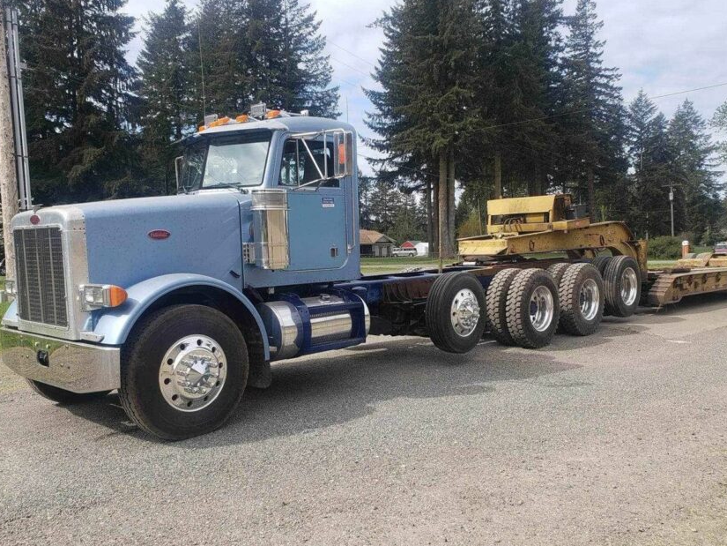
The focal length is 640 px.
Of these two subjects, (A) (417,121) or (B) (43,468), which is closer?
(B) (43,468)

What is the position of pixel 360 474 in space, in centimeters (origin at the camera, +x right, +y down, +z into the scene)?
(-2, 132, 411)

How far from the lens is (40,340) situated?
5.27 m

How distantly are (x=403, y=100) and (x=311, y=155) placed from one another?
34.1 m

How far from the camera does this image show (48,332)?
5.28 meters

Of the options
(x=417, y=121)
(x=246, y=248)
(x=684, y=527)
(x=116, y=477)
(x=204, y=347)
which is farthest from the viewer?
(x=417, y=121)

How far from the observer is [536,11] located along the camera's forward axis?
42.5 m

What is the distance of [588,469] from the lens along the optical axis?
405 cm

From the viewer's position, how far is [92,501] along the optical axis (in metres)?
3.83

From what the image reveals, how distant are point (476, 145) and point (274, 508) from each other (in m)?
35.7

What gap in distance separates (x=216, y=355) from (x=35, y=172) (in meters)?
38.1

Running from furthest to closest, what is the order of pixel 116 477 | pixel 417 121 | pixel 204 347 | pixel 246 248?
pixel 417 121 > pixel 246 248 > pixel 204 347 > pixel 116 477

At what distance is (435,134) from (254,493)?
33.7 metres

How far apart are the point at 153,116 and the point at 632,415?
1547 inches

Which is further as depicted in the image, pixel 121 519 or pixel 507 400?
pixel 507 400

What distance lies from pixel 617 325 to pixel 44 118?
37263mm

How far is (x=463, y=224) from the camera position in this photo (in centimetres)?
7642

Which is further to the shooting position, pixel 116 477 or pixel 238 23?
pixel 238 23

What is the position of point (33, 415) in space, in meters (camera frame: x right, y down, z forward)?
(-3.04, 1.32, 5.91)

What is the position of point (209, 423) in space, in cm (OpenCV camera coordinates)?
(-125, 123, 517)

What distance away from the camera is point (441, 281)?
25.3 feet

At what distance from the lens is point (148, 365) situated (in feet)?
16.0

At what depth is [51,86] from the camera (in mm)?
37245
